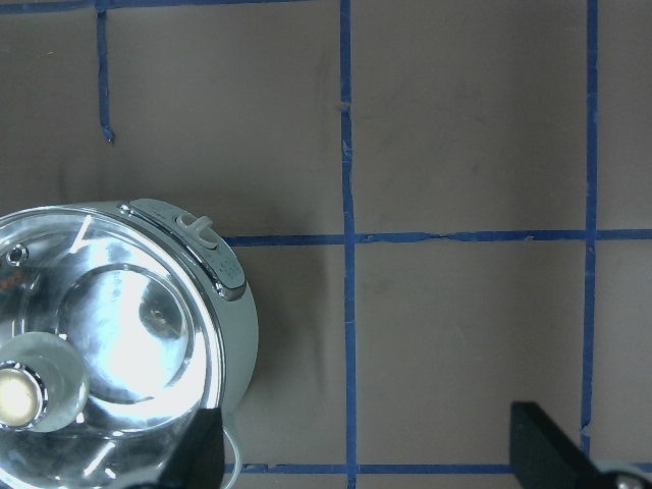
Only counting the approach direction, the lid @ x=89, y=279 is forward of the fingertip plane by 277 millimeters.
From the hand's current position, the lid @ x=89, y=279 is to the left.
